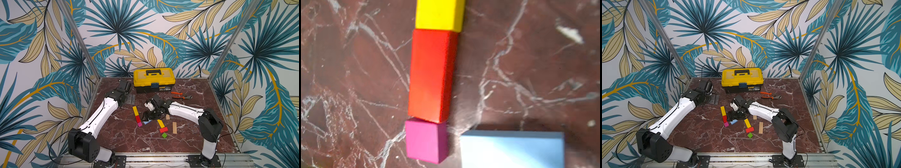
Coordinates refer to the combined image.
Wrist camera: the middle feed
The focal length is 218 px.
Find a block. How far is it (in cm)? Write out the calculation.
Pixel: (512, 159)
Opposite edges: (461, 158), (564, 162)
Apparent span = √((564 − 461)² + (162 − 158)²) = 103 px
Physical span ≈ 6.0 cm
Distance from the camera = focal length × physical span ÷ apparent span = 218 × 6.0 ÷ 103 = 12.7 cm
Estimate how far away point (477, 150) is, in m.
0.144
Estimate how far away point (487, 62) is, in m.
0.145
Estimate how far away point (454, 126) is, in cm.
16.7
